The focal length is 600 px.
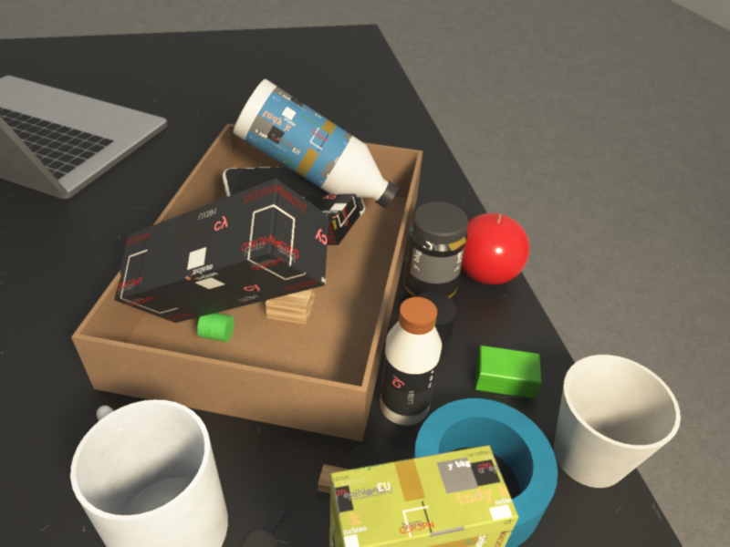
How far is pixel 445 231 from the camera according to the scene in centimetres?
61.0

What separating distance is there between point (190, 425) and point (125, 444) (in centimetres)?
5.5

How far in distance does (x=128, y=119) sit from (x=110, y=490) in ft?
2.061

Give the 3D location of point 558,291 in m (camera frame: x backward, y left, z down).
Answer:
(-1.898, -0.610, 0.056)

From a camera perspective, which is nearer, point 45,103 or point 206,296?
point 206,296

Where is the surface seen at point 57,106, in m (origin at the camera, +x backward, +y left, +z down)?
(-0.936, 0.476, -0.260)

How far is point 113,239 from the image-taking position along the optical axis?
28.81 inches

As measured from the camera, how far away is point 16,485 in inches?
19.72

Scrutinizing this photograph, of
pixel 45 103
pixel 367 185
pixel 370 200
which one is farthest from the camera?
pixel 45 103

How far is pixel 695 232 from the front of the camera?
214.6 centimetres

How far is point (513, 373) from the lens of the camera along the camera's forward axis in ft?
1.884

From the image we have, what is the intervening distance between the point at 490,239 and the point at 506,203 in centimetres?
163.7

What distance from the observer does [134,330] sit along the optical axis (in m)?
0.624

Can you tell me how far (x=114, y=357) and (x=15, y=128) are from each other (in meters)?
0.541

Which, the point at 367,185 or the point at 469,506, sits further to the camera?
the point at 367,185

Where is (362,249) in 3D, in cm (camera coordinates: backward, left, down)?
(-73.3, 0.3, -2.9)

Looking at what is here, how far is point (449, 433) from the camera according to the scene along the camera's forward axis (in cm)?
51.3

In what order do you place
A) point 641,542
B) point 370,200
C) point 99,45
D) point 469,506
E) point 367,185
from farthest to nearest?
point 99,45 → point 370,200 → point 367,185 → point 641,542 → point 469,506

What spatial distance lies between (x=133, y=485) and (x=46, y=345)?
0.208 m

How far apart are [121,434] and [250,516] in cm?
12.6

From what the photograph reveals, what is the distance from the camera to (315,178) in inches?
26.59

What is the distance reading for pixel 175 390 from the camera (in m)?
0.548

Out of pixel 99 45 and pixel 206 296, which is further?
pixel 99 45
